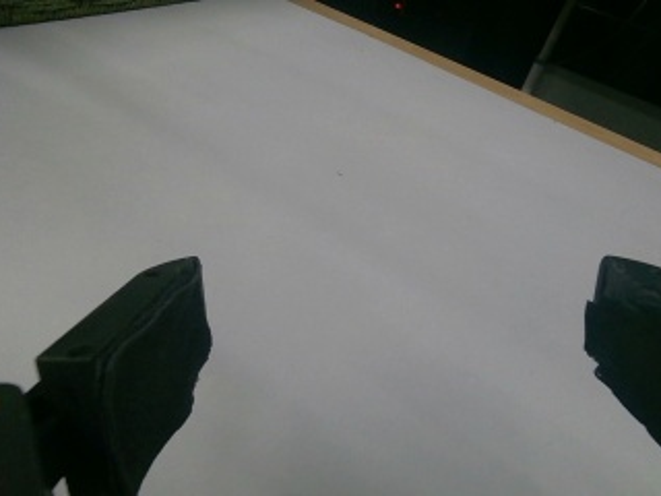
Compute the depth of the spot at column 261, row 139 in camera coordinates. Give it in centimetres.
Close to 26.9 cm.
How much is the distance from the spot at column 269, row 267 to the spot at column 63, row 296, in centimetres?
Around 7.7 cm, point to point.
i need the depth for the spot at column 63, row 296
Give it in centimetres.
16.7 cm from the camera.
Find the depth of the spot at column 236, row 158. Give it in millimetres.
Its depth is about 250 mm.
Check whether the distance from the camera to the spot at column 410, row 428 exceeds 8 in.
No.
